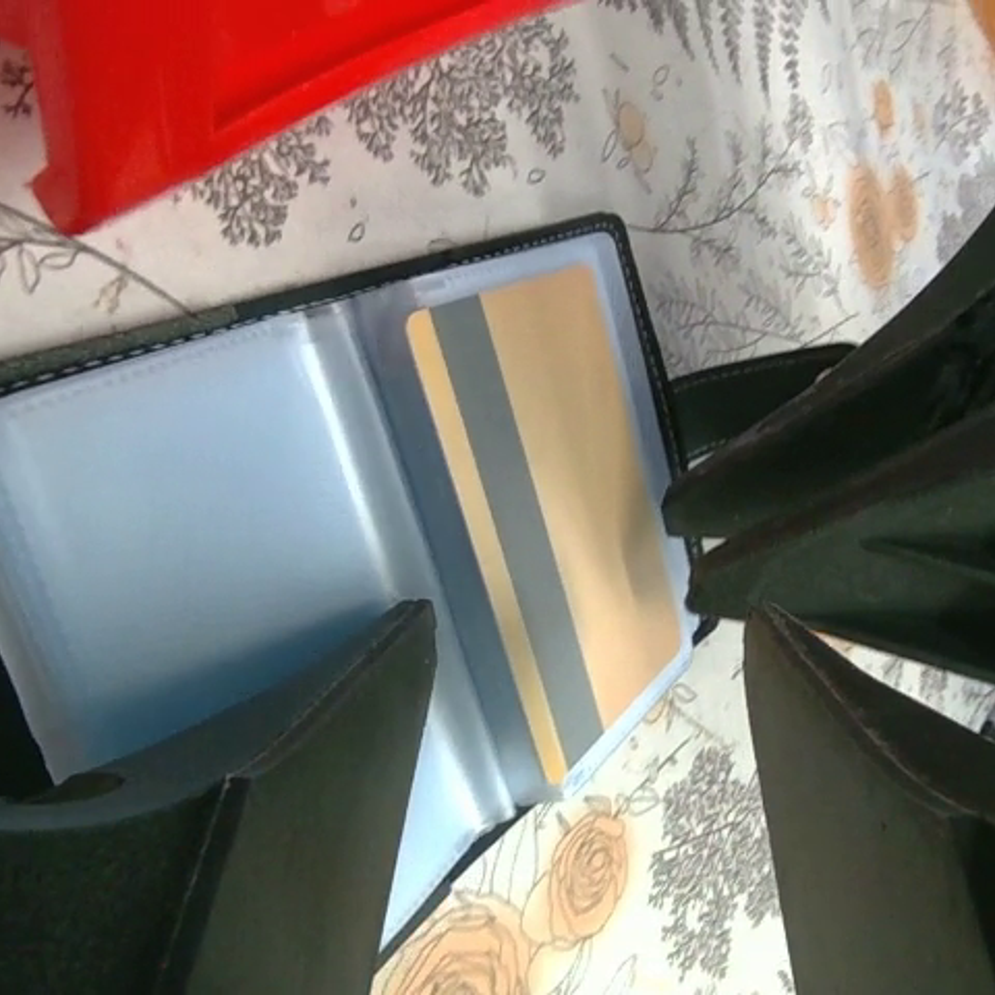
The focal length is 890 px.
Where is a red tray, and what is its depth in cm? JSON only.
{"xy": [173, 81], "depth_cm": 8.3}
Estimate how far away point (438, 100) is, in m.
0.16
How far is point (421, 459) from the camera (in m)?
0.14
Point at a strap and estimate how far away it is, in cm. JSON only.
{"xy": [728, 394], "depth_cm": 21.3}
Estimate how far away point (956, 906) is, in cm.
6.2
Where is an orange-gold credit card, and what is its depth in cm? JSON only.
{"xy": [515, 353], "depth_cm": 15.7}
